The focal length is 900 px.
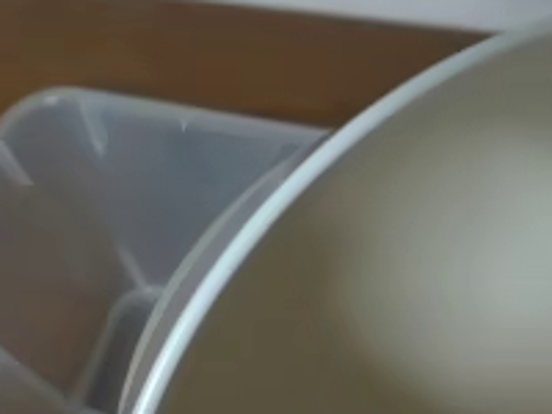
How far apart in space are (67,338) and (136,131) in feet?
0.354

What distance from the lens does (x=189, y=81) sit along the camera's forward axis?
1.651 ft

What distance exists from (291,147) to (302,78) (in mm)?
196

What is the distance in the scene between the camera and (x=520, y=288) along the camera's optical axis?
14.6 centimetres

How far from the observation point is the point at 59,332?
14.58 inches

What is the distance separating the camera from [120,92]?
19.94 inches

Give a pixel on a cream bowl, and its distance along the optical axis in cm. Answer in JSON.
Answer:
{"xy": [550, 335], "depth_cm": 14.9}

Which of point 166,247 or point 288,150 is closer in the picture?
point 288,150

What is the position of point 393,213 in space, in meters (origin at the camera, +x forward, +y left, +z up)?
(0.135, -0.016, -0.001)

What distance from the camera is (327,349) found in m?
0.137

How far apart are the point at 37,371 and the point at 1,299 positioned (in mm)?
42

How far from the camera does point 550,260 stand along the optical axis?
0.145 m

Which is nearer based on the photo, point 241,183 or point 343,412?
point 343,412

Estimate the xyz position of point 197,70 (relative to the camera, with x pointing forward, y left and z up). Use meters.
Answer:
(0.506, 0.046, 0.077)

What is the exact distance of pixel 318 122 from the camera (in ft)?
1.558

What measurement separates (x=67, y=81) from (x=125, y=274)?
0.157 m

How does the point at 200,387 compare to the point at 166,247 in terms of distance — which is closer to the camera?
the point at 200,387

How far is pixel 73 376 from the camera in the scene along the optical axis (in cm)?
38.2
